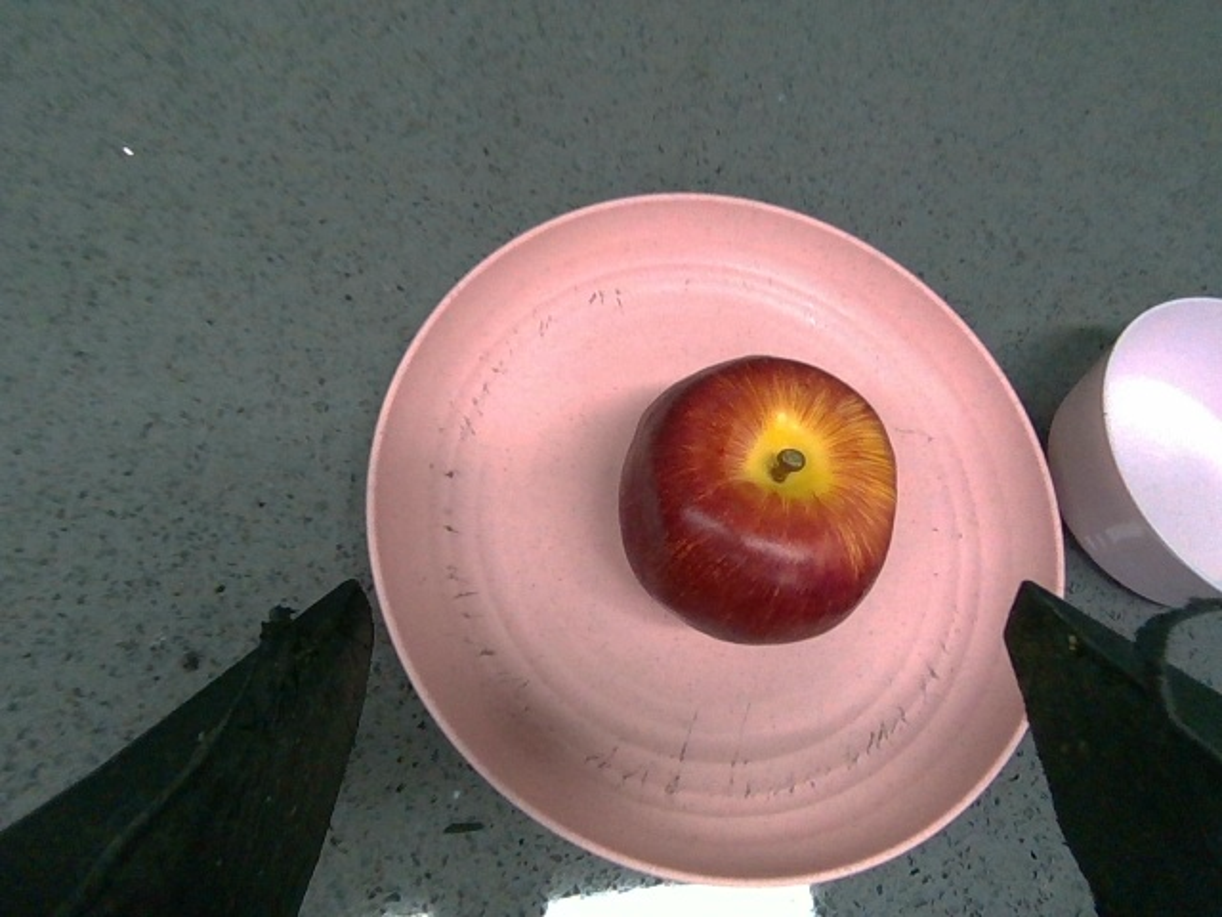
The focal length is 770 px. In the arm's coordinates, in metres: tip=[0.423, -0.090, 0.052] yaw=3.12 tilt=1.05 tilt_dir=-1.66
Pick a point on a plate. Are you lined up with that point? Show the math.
Plate: at (690, 755)
Where the gripper would land if lowered vertically: (582, 768)
Gap right in the image ≈ 0.034 m
Gap up in the image ≈ 0.006 m
Image right, in the arm's axes = (cos(yaw), sin(yaw)) = (cos(3.12), sin(3.12)) = (-1.000, 0.022)
Image up, in the arm's axes = (-sin(yaw), cos(yaw)) = (-0.022, -1.000)
Move = gap right × image right + gap up × image up = 0.034 × (-1.000, 0.022) + 0.006 × (-0.022, -1.000) = (-0.034, -0.005) m
Goal = tip + move = (0.423, -0.090) + (-0.034, -0.005) = (0.389, -0.095) m
Length of the move = √((-0.034)² + (-0.005)²) = 0.034 m
Lined up (within 0.02 m)? 0.034 ≥ 0.02, so no
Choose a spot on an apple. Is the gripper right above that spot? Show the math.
Apple: at (757, 482)
Where the gripper would land if lowered vertically: (582, 768)
Gap right in the image ≈ 0.035 m
Gap up in the image ≈ 0.057 m
Image right, in the arm's axes = (cos(yaw), sin(yaw)) = (cos(3.12), sin(3.12)) = (-1.000, 0.022)
Image up, in the arm's axes = (-sin(yaw), cos(yaw)) = (-0.022, -1.000)
Move = gap right × image right + gap up × image up = 0.035 × (-1.000, 0.022) + 0.057 × (-0.022, -1.000) = (-0.036, -0.056) m
Goal = tip + move = (0.423, -0.090) + (-0.036, -0.056) = (0.387, -0.146) m
Length of the move = √((-0.036)² + (-0.056)²) = 0.067 m
Lined up (within 0.02 m)? 0.067 ≥ 0.02, so no
